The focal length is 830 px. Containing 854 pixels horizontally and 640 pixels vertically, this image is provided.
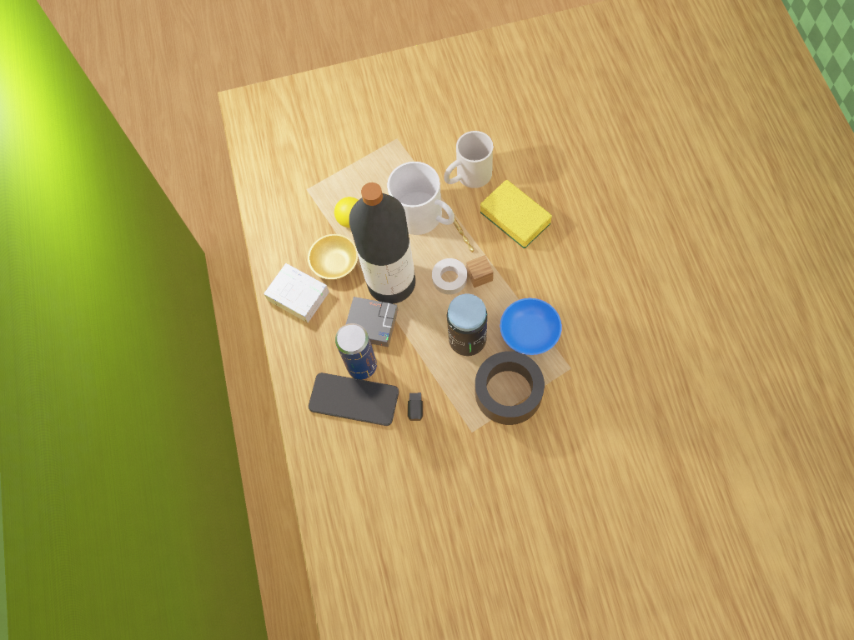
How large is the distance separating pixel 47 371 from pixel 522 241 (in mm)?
805

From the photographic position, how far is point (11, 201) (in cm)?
107.5

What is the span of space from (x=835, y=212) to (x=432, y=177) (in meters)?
0.729

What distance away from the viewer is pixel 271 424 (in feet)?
6.702

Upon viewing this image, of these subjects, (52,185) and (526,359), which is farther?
(526,359)

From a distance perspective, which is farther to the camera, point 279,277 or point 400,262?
point 279,277

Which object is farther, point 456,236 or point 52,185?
point 456,236

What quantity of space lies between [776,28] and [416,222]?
0.843 meters

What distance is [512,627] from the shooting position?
4.115 feet

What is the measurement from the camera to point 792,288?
1.438 metres

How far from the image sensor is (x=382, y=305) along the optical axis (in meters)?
1.440

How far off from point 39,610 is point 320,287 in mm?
715

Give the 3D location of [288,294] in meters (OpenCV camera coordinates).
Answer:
(-0.242, -0.045, 1.452)

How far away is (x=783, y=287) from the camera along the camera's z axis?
4.726 ft

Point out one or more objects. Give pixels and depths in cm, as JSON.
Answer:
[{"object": "box", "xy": [374, 319], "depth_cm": 143.1}]

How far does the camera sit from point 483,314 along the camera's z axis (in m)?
1.311

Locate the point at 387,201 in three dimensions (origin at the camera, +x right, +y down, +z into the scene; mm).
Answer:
(-59, -177, 1228)

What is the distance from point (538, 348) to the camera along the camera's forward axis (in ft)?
4.630
